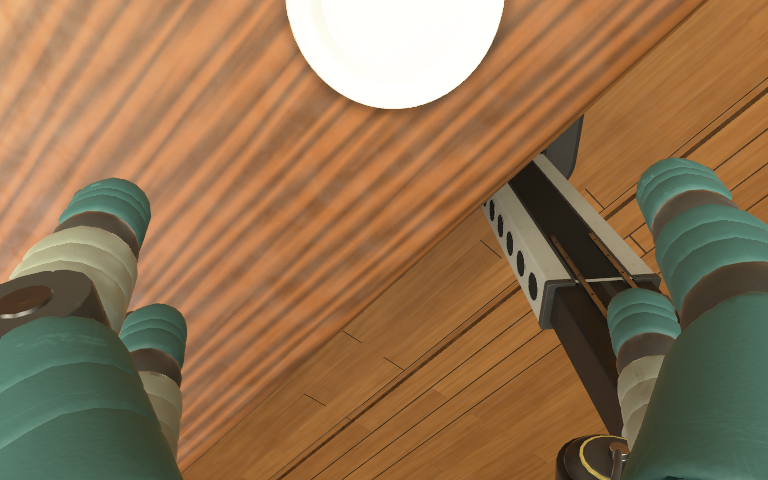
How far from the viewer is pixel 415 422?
8.004 feet

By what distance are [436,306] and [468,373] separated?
0.437 meters

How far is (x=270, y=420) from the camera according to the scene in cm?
237.1

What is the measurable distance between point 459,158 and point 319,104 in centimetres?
19.2

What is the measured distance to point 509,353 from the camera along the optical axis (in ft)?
7.336

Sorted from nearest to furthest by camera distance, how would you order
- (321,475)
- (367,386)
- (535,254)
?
1. (535,254)
2. (367,386)
3. (321,475)

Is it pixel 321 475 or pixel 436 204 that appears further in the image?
pixel 321 475

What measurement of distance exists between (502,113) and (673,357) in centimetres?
59.1

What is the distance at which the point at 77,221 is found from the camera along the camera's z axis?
0.095 m

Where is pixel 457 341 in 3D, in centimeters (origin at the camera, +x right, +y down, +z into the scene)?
(32.6, 45.0, 218.0)

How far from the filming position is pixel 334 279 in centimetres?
73.1

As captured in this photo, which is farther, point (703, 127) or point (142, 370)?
point (703, 127)

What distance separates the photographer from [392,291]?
201.8cm

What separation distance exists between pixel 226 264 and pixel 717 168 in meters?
1.857

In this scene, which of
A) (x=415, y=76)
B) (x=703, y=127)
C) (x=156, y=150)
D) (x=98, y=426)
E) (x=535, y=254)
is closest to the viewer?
(x=98, y=426)

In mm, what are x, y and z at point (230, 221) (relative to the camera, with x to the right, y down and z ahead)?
(-210, -25, 672)

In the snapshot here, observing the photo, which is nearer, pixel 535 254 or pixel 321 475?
pixel 535 254

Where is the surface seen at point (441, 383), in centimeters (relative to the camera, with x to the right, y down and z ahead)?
(27.0, 67.4, 231.0)

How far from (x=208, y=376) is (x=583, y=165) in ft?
4.864

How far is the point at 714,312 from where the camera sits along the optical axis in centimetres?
6.5

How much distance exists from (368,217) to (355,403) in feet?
6.083

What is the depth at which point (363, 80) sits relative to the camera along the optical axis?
0.573 m

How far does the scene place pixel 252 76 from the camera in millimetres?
577
